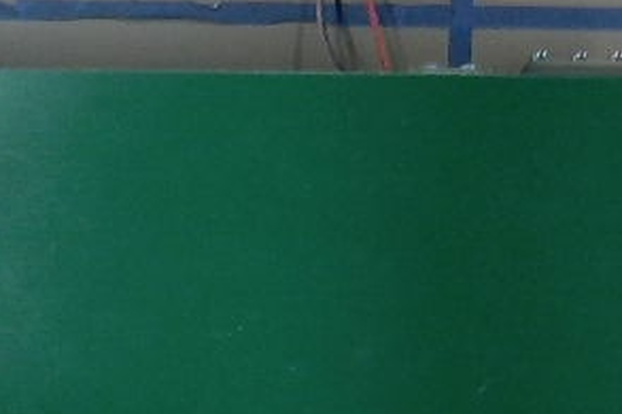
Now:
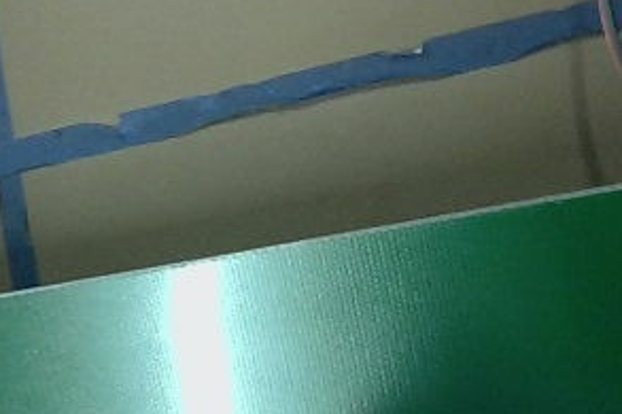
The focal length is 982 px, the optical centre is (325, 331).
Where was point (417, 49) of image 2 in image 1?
[214, 5]
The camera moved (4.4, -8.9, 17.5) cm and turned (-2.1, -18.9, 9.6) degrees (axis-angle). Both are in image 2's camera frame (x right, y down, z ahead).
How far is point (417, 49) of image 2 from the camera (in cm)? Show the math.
Same point in image 1: (214, 5)
Lens distortion: small
Without the rotation = (214, 5) rotated by (2.1, 18.9, -9.6) degrees = (483, -42)
Parallax in y = -42 - 49 = -91 px
Pixels from centre = -42 - 331 = -373 px
Depth = (focal length · move down - pixels from centre · move ahead) / parallax = (982 · (-8.9) - (-373) · 17.5) / (-91) = (-8739.8 - (-6527.5)) / (-91) = -2212.3 / (-91) = 24.3 cm
